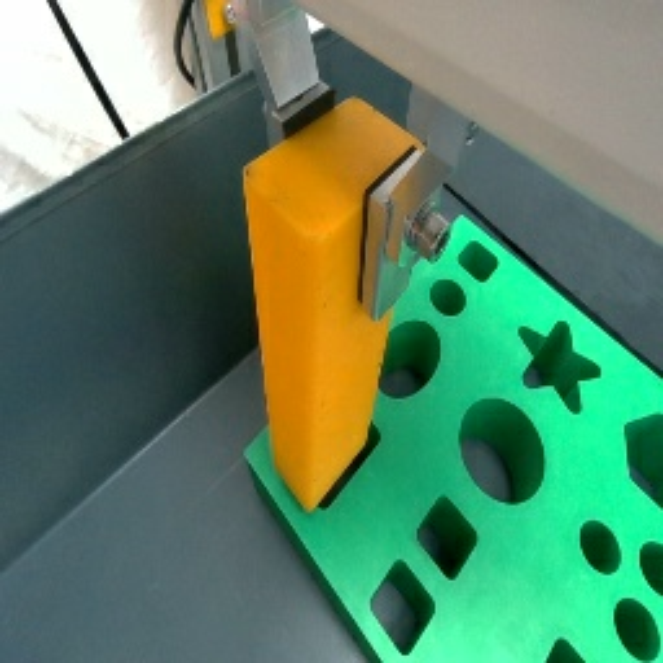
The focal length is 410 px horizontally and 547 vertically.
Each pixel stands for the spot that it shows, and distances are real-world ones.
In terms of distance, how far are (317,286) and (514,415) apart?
20.2cm

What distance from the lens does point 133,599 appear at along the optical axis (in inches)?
10.18

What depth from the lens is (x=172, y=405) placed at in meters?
0.30

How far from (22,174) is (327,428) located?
25.8 centimetres

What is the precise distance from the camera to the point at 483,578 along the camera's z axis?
8.62 inches

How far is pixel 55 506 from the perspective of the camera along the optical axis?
10.72 inches

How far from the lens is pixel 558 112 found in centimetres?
6.4

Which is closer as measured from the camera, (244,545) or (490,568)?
(490,568)

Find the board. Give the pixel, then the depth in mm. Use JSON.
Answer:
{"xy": [558, 519], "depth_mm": 232}

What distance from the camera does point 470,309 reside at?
0.972ft

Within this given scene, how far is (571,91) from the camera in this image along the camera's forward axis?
0.06 meters

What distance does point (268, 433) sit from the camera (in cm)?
25.5

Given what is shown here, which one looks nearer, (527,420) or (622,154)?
(622,154)

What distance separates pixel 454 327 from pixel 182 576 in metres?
0.23

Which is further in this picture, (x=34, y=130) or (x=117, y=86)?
(x=117, y=86)

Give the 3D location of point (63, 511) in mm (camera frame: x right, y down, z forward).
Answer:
(-181, 94, 277)

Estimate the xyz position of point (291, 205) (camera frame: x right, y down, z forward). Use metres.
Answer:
(-0.009, -0.027, 0.115)

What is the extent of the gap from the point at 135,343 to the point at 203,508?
98mm
